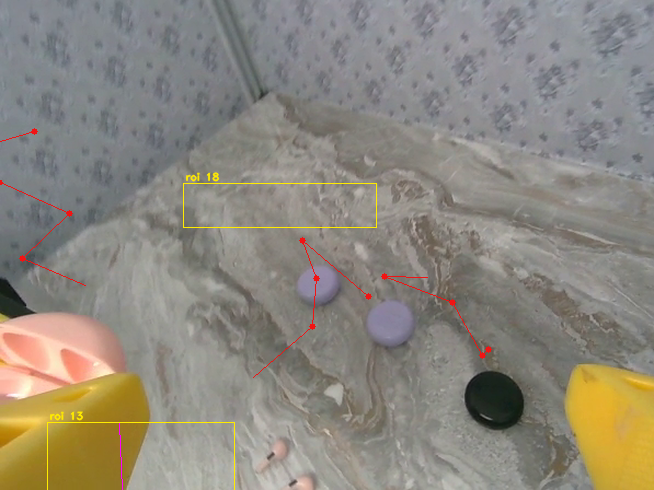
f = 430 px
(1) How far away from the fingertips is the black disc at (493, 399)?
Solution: 31.7 cm.
